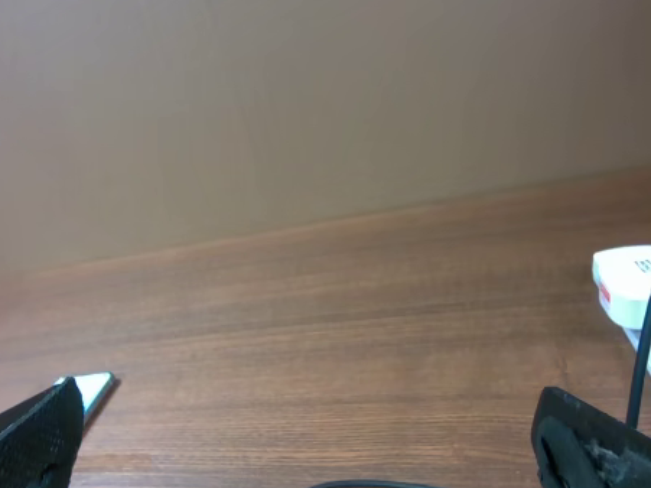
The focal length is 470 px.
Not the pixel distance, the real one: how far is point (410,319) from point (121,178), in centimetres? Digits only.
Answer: 47.3
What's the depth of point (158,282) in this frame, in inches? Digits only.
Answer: 23.9
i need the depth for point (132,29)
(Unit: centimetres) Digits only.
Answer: 56.1
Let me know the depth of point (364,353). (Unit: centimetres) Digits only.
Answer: 38.8
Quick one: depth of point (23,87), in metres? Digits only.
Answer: 0.614
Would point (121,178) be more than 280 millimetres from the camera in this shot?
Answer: Yes
